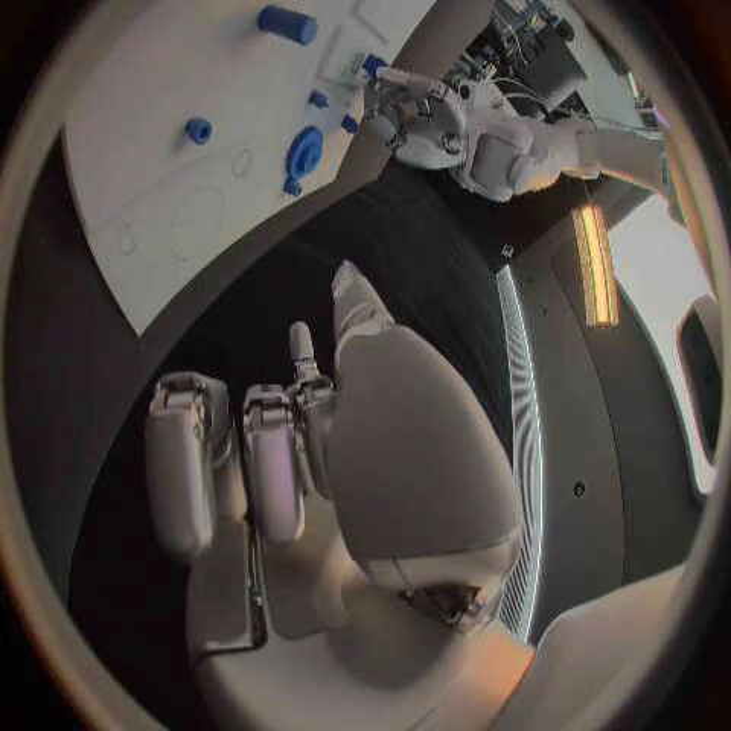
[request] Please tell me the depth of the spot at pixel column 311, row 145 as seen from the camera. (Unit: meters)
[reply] 0.192 meters
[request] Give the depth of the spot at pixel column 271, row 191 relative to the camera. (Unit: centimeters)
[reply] 21.1 centimeters
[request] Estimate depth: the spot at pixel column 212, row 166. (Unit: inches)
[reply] 4.4 inches
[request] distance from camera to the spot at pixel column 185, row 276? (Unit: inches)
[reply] 6.2 inches
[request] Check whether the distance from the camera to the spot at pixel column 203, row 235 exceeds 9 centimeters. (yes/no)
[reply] Yes
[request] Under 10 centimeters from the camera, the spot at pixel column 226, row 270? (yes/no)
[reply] No
